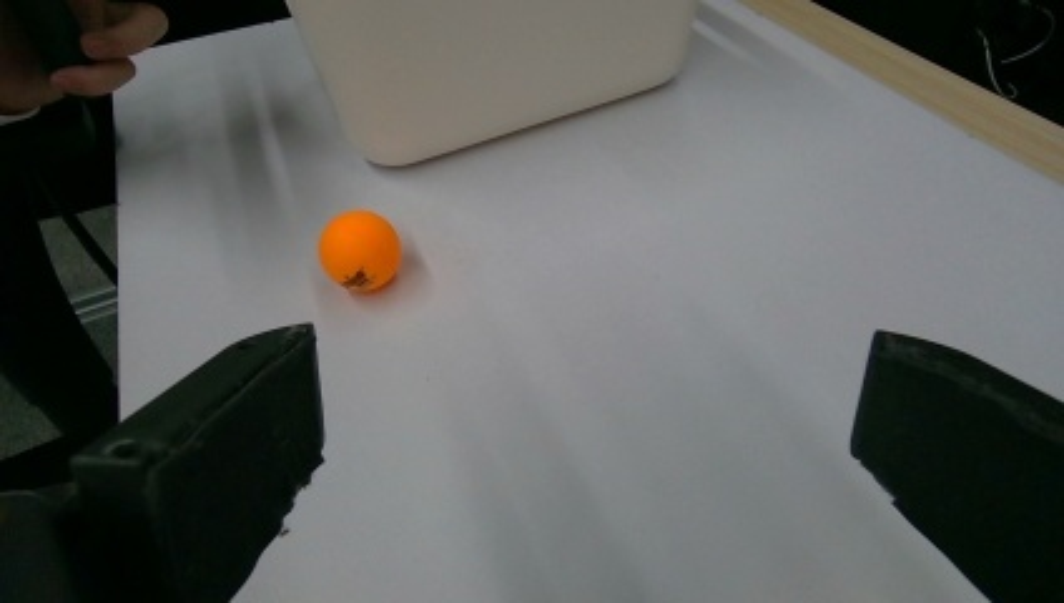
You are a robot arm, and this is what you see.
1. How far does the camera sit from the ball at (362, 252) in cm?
25.8 cm.
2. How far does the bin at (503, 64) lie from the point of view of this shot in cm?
The bin at (503, 64) sits about 31.4 cm away.
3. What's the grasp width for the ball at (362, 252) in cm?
About 3.9 cm.
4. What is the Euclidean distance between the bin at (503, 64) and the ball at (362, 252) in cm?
Approximately 14.2 cm.
